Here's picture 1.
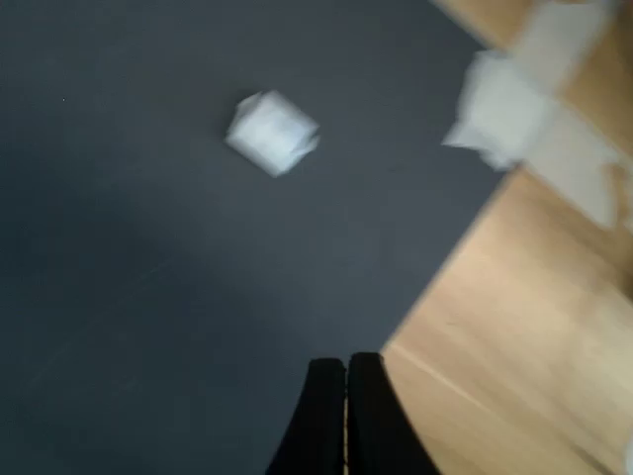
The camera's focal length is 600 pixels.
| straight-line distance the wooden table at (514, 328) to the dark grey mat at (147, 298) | 17.4 cm. |
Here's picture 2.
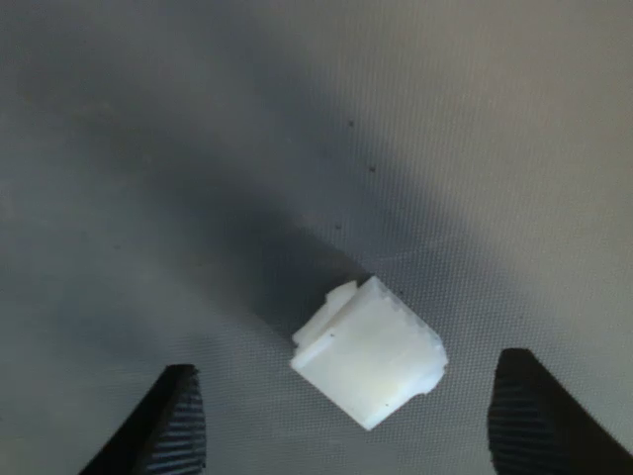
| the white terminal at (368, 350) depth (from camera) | 12.4 cm. |
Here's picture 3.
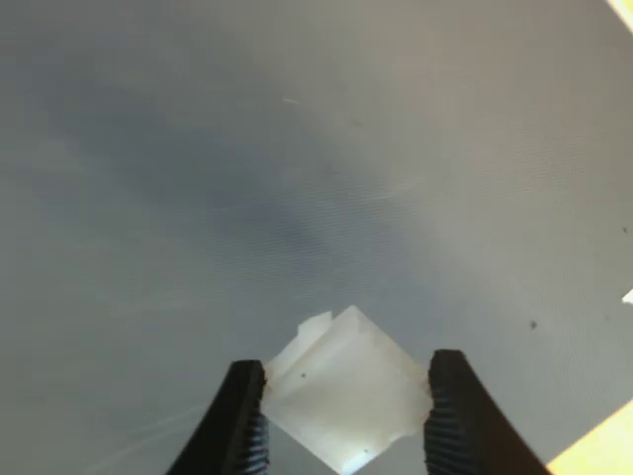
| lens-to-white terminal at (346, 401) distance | 11.7 cm. |
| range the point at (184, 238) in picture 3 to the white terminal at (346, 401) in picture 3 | 7.2 cm. |
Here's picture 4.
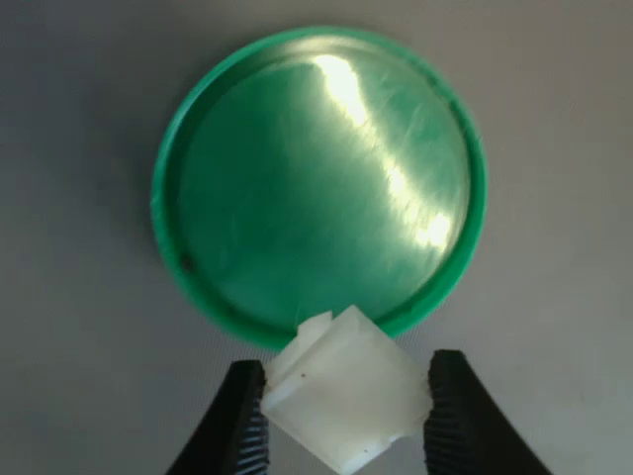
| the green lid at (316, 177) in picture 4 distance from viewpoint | 15.9 cm. |
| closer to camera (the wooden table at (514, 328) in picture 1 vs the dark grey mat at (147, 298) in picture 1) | The dark grey mat. |
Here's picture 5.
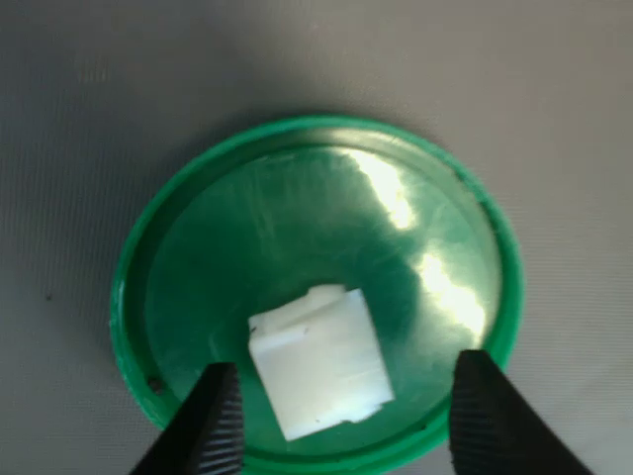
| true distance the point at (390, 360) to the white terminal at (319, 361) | 2.0 cm. |
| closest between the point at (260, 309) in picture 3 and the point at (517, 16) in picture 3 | The point at (517, 16) in picture 3. |
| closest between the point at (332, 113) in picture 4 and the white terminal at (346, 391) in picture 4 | The white terminal at (346, 391) in picture 4. |
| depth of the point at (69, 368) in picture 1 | 25.0 cm. |
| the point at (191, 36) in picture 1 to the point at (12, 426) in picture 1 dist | 17.4 cm. |
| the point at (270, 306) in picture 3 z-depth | 17.6 cm. |
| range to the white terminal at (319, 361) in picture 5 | 12.6 cm. |
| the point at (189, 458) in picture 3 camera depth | 8.6 cm. |
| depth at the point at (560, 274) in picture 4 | 18.0 cm. |
